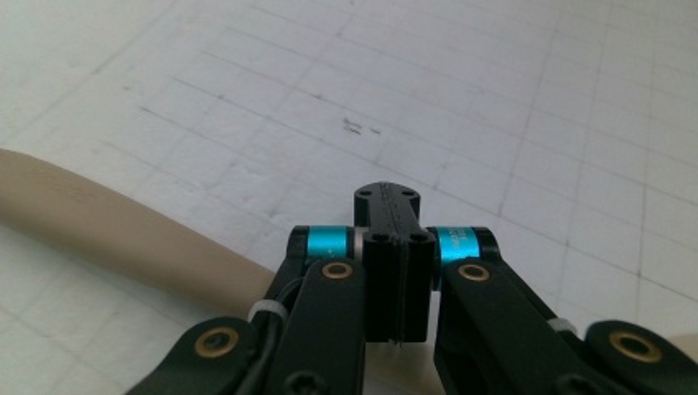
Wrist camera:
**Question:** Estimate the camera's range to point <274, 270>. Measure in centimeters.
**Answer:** 10.5 cm, roughly.

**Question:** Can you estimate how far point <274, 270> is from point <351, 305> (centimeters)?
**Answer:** Looks like 5.0 cm.

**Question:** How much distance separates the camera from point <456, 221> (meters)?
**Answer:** Estimated at 0.125 m.

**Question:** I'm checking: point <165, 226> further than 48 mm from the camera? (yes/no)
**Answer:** yes

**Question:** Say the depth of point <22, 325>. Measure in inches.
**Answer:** About 4.0 in.

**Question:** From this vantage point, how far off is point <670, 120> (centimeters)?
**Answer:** I'd estimate 15.3 cm.

